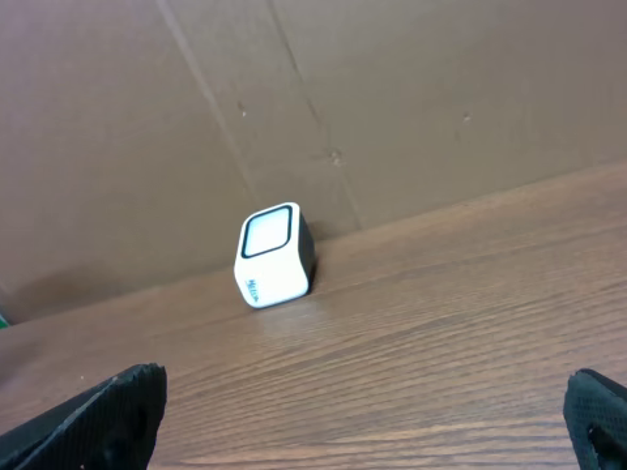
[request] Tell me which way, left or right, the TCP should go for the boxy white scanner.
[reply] Left.
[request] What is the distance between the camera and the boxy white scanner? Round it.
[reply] 53 cm.
